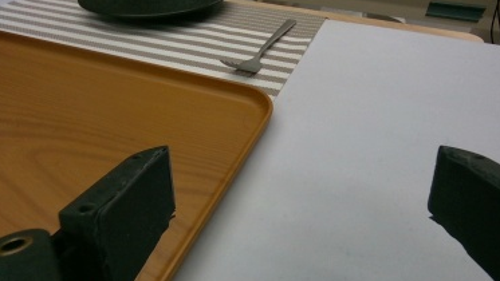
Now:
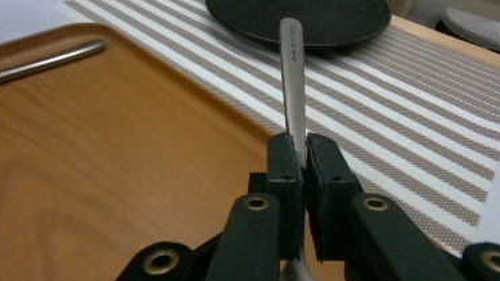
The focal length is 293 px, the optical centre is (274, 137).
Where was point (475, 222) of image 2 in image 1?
[283, 82]
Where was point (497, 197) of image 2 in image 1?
[300, 69]
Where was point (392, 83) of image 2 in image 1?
[234, 31]
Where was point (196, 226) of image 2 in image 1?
[88, 115]
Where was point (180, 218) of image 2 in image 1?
[75, 114]
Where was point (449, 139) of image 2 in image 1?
[271, 50]
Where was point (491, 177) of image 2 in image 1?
[296, 62]
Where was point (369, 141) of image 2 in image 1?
[215, 59]
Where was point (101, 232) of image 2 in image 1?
[11, 131]
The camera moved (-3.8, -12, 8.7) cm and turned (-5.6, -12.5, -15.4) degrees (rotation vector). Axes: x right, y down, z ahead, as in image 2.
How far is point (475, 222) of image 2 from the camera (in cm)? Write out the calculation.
Match in image 1: (283, 82)
Lens distortion: small
With the camera's turn undone = (283, 82) rotated by (5.6, 12.5, 15.4) degrees = (368, 63)
Disparity in y = 63 - 222 = -159 px
Pixels from centre = 63 - 137 = -74 px
Depth = (focal length · move down - pixels from centre · move ahead) / disparity = (293 · (-12) - (-74) · 8.7) / (-159) = (-3516 - (-643.8)) / (-159) = -2872.2 / (-159) = 18.1 cm
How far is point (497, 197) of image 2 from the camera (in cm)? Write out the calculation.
Match in image 1: (300, 69)
Lens distortion: small
With the camera's turn undone = (300, 69) rotated by (5.6, 12.5, 15.4) degrees = (391, 53)
Disparity in y = 53 - 197 = -144 px
Pixels from centre = 53 - 137 = -84 px
Depth = (focal length · move down - pixels from centre · move ahead) / disparity = (293 · (-12) - (-84) · 8.7) / (-144) = (-3516 - (-730.8)) / (-144) = -2785.2 / (-144) = 19.3 cm
